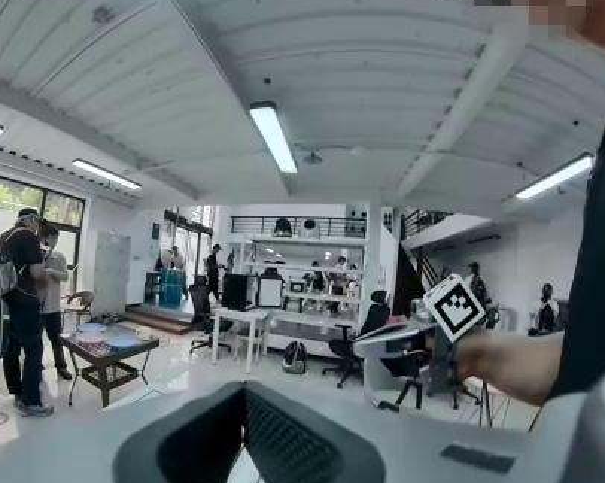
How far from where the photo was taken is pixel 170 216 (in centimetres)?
470.2

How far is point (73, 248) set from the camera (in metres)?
3.03

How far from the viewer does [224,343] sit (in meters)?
3.13

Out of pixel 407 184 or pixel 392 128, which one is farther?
pixel 407 184

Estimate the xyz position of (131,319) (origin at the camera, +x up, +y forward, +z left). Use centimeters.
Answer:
(-151.6, 341.8, 333.1)

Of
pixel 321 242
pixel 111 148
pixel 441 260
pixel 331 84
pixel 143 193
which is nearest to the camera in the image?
pixel 331 84

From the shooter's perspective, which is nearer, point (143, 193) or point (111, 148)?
point (111, 148)

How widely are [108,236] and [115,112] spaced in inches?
109.62

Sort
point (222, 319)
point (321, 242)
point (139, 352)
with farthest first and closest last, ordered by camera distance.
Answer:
point (321, 242) → point (222, 319) → point (139, 352)

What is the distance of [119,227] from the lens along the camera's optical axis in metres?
3.97

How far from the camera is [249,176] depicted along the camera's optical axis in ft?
12.39

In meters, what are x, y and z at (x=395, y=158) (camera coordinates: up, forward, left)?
(1.126, 3.086, -1.288)

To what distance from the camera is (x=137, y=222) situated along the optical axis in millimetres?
4390

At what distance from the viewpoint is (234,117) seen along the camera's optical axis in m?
2.19

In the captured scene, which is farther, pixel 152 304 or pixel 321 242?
pixel 152 304

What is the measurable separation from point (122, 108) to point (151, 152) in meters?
1.04

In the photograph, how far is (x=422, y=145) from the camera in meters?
2.68

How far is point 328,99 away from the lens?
2034 millimetres

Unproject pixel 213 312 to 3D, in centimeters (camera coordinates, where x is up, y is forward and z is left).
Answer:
(-103.9, 300.1, 127.7)

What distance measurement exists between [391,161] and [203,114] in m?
2.47

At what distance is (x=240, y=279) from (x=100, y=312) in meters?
3.16

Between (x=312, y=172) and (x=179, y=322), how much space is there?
3557mm

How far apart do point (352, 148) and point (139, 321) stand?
178.50 inches
